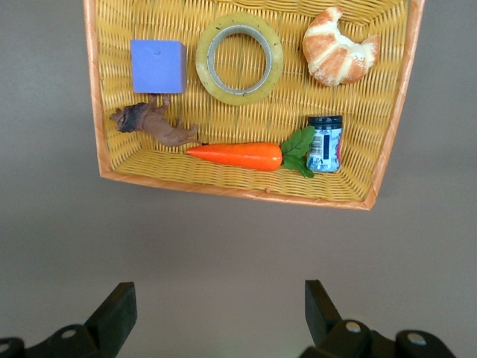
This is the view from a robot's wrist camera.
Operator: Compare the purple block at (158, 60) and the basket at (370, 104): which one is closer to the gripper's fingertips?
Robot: the purple block
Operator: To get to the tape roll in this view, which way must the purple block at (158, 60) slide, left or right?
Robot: right
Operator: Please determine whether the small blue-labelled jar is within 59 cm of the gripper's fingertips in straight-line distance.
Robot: yes
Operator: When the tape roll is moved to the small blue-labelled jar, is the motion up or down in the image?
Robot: down
